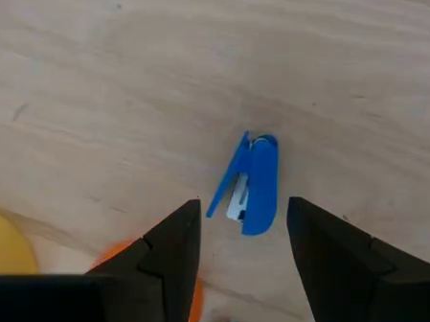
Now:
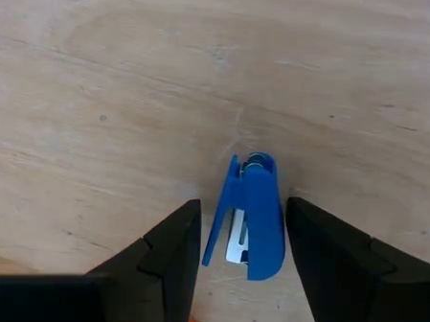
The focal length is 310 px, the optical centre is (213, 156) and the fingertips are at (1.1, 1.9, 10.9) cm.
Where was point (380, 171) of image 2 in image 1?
[354, 150]
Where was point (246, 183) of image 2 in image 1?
[253, 154]
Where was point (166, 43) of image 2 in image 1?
[184, 44]
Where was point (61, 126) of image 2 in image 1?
[95, 110]
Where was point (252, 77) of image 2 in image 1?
[252, 72]
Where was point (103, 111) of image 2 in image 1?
[131, 98]
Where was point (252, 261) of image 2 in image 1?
[247, 219]
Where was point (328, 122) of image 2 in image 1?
[311, 109]
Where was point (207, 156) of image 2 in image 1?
[213, 136]
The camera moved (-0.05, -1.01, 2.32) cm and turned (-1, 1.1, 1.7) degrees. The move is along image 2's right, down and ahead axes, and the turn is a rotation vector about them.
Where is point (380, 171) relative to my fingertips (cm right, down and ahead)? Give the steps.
Same point in image 1: (354, 150)
Lens distortion: small
Without the rotation = (354, 150) rotated by (1, -1.1, -1.7) degrees = (347, 141)
Parallax in x = 347 − 380 = -33 px
Pixels from centre = 347 − 213 = 134 px
Depth = (focal length × move right − pixels from centre × move ahead) / parallax = (310 × (-0.05) − 134 × 2.32) / (-33) = (-15.5 − 310.88) / (-33) = -326.38 / (-33) = 9.9 cm
Right of the camera = (x − centre x) × depth / focal length = (380 − 213) × 9.9 / 310 = 5.3 cm
Down from the camera = (y − centre y) × depth / focal length = (171 − 156) × 9.9 / 310 = 0.5 cm
From the fingertips = (right, down, depth) − fingertips = (5.3, 0.5, 9.9) − (1.1, 1.9, 10.9) = (4.2, -1.4, -1.0) cm
Between the fingers? maybe
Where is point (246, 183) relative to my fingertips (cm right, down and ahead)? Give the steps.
Same point in image 1: (253, 154)
Lens distortion: small
Without the rotation = (253, 154) rotated by (1, -1.1, -1.7) degrees = (247, 148)
Parallax in y = 148 − 183 = -35 px
Pixels from centre = 148 − 156 = -8 px
Depth = (focal length × move down − pixels from centre × move ahead) / parallax = (310 × (-1.01) − (-8) × 2.32) / (-35) = (-313.1 − (-18.56)) / (-35) = -294.54 / (-35) = 8.4 cm
Right of the camera = (x − centre x) × depth / focal length = (246 − 213) × 8.4 / 310 = 0.9 cm
Down from the camera = (y − centre y) × depth / focal length = (183 − 156) × 8.4 / 310 = 0.7 cm
From the fingertips = (right, down, depth) − fingertips = (0.9, 0.7, 8.4) − (1.1, 1.9, 10.9) = (-0.2, -1.2, -2.5) cm
Between the fingers? no
